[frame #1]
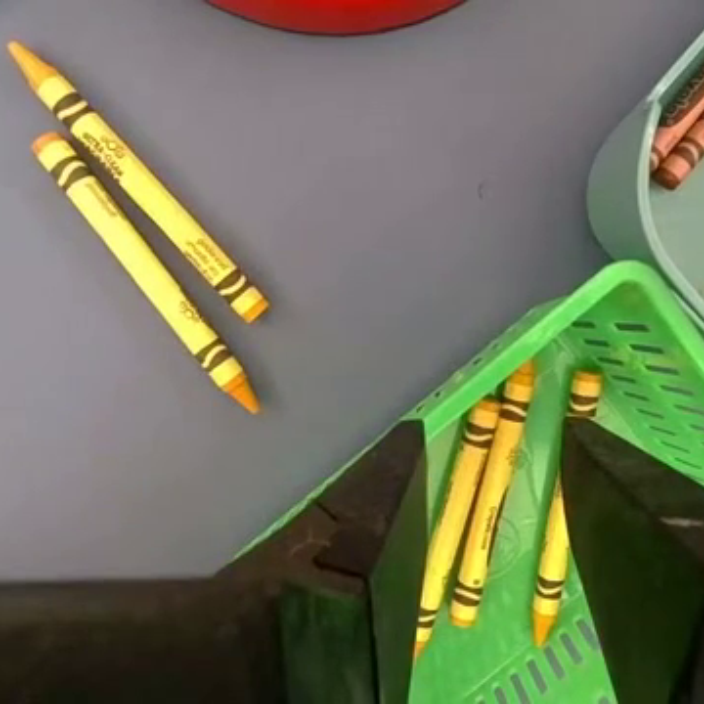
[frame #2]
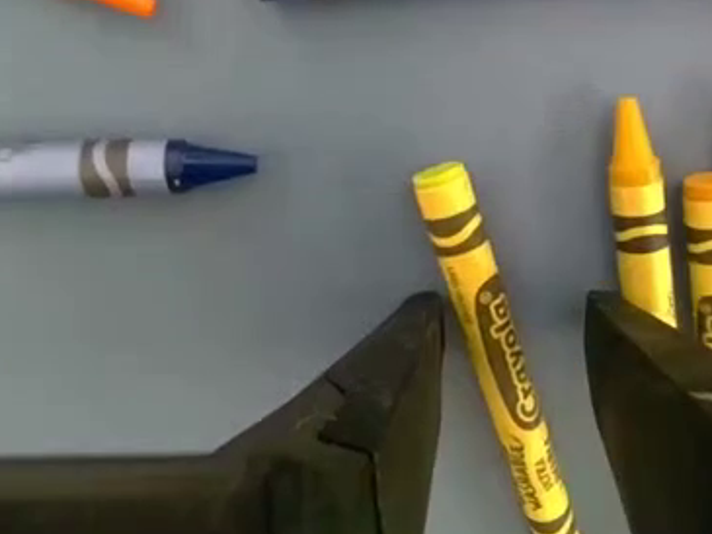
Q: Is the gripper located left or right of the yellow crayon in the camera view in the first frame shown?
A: right
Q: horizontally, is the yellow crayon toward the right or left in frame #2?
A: right
